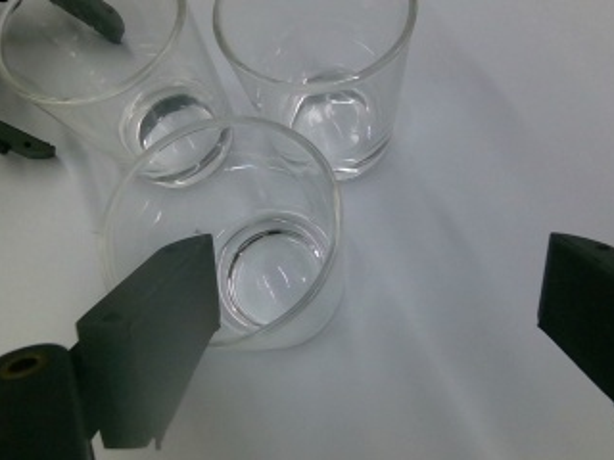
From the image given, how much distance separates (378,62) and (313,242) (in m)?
0.097

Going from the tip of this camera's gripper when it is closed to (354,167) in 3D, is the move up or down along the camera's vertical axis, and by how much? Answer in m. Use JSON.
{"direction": "up", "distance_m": 0.039}

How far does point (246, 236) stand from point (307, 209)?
0.111ft

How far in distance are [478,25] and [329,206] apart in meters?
0.142

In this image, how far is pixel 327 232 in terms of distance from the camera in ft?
0.685

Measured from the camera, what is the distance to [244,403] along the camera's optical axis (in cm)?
18.9

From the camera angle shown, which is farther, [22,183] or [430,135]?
[22,183]

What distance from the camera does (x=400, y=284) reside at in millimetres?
195

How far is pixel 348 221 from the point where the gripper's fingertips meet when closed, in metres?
0.099

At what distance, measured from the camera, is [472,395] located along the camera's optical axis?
0.575 ft

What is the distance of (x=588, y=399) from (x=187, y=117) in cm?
24.1

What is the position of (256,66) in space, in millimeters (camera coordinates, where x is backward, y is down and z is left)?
(-212, -83, 25)

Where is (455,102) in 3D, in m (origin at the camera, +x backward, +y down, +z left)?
(-0.222, -0.070, -0.082)

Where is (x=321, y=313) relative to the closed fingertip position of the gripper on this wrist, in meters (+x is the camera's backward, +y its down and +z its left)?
(-0.085, 0.033, 0.011)

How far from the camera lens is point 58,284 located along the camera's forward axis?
22.2 centimetres

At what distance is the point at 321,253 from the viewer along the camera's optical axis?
207 millimetres

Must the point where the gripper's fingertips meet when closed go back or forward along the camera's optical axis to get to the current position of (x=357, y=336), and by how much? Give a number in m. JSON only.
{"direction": "forward", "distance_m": 0.079}

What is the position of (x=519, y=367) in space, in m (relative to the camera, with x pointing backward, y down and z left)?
(-0.176, 0.060, -0.093)

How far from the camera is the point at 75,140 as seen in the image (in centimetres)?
25.1

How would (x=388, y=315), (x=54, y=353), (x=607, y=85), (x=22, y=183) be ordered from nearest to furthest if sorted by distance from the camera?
1. (x=54, y=353)
2. (x=388, y=315)
3. (x=607, y=85)
4. (x=22, y=183)

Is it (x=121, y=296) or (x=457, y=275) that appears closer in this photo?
(x=121, y=296)

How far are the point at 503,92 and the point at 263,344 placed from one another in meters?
0.182

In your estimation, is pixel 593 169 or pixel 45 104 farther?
pixel 593 169

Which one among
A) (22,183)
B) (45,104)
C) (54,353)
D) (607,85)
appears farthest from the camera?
(22,183)

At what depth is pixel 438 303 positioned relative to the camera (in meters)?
0.190

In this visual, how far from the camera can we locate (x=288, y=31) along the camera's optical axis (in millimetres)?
230

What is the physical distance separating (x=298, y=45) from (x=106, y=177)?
5.10 inches
